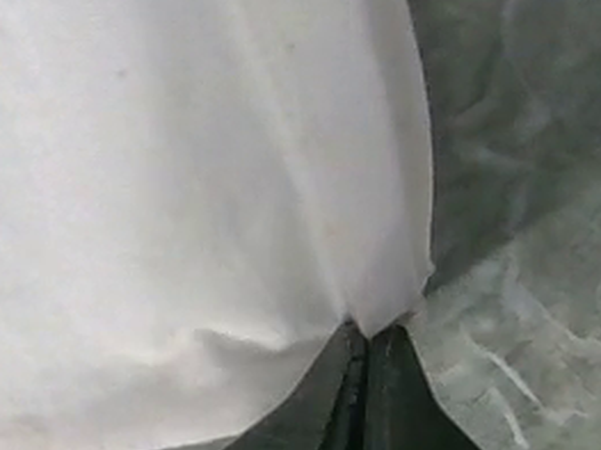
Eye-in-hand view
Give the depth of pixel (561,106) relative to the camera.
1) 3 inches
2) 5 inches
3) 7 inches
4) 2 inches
2)
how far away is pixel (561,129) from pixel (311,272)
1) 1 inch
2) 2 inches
2)
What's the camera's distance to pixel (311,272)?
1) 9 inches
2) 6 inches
2)
